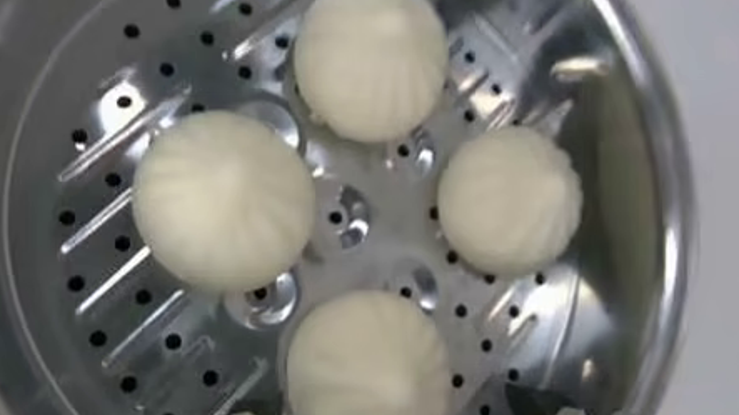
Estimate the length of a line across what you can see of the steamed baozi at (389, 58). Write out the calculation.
Real size ≈ 6.8 cm
Edges: (294, 58), (447, 58)
Apparent size = 447 - 294 = 153 px
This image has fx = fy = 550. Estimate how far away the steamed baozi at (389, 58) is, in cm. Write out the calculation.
Distance from the camera = focal length * real size / apparent size = 550 * 6.8 / 153 = 24.4 cm
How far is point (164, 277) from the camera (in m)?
0.241
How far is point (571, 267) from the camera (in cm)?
28.6
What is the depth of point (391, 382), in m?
0.225
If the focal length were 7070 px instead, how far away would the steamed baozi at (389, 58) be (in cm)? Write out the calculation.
Distance from the camera = focal length * real size / apparent size = 7070 * 6.8 / 153 = 314.2 cm
